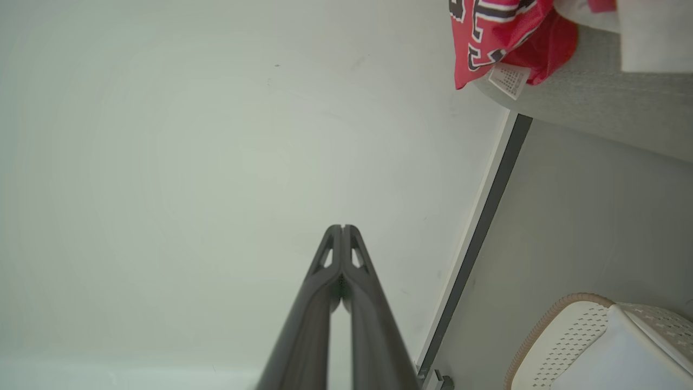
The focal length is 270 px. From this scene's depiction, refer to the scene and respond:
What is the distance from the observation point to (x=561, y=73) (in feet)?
0.620

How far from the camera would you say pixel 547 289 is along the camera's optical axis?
0.551m

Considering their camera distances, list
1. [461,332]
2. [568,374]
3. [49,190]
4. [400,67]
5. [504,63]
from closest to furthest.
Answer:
1. [504,63]
2. [568,374]
3. [400,67]
4. [49,190]
5. [461,332]

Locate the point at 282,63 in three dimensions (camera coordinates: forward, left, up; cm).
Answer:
(52.4, 12.5, 30.8)

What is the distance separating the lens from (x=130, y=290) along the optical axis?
0.768 meters

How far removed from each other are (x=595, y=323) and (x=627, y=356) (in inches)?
2.33

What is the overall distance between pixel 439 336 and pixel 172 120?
102.0 centimetres

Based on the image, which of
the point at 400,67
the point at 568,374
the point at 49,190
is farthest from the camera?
the point at 49,190

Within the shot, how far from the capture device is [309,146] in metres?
0.607

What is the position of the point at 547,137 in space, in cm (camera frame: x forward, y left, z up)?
(57.3, -45.3, 17.8)

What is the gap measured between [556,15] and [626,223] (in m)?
0.432

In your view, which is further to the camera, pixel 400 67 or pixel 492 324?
pixel 492 324

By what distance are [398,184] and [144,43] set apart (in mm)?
607

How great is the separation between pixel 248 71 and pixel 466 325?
90.8 cm

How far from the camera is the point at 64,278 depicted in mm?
735

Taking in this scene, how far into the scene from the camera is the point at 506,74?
185mm

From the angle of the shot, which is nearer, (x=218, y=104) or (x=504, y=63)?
(x=504, y=63)

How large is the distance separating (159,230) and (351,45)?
64.8 centimetres

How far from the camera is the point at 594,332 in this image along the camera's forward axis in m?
0.376

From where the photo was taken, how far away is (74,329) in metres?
0.835

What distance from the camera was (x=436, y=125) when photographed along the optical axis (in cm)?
59.7

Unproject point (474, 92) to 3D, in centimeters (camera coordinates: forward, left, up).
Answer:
(56.6, -28.3, 27.2)

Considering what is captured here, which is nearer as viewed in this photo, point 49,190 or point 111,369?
point 49,190
